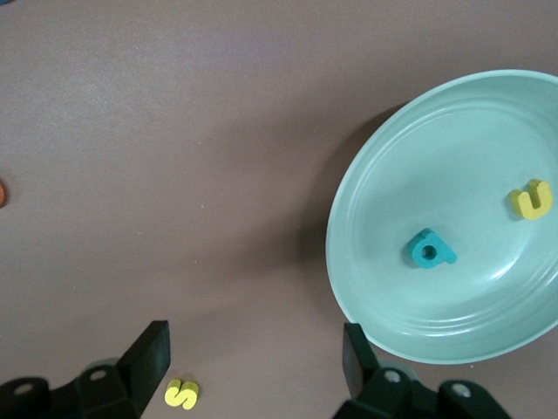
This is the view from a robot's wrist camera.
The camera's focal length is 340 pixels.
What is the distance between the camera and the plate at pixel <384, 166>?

Roughly 8.4 in.

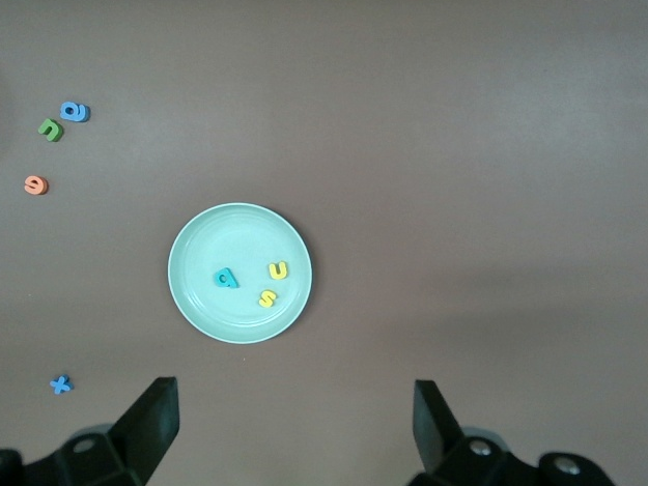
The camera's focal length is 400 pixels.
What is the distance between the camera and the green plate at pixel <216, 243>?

Roughly 22.2 in.

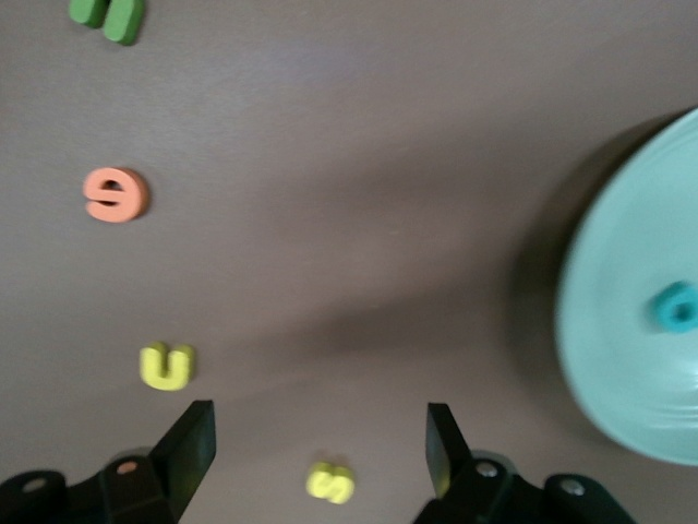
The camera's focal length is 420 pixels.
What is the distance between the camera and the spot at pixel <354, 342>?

Roughly 9.0 in.

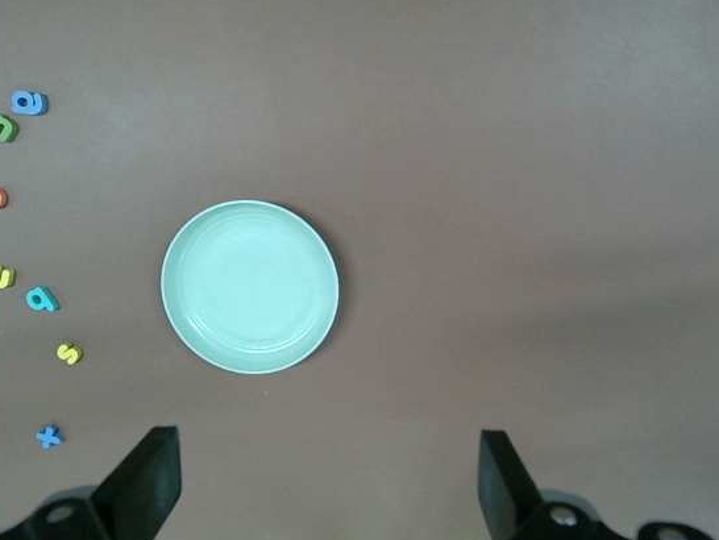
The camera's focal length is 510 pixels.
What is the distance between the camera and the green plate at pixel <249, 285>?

Roughly 23.1 in.

